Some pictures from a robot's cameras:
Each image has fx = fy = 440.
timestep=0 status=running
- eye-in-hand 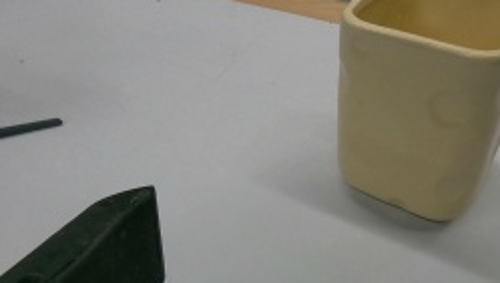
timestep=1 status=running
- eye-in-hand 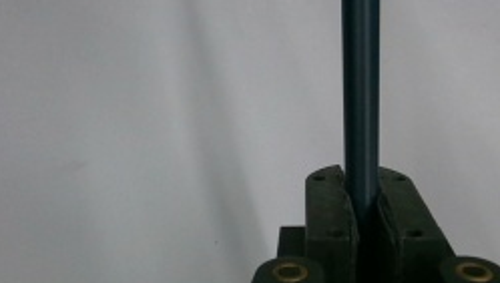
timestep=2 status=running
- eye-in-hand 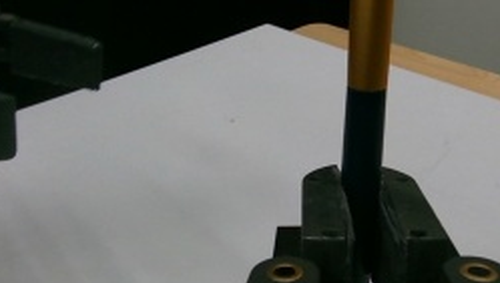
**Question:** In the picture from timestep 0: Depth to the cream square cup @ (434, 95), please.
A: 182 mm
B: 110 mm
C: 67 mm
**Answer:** A

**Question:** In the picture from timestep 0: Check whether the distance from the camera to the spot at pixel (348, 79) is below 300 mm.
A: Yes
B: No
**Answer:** A

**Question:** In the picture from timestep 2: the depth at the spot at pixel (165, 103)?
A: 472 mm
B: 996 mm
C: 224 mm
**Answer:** A

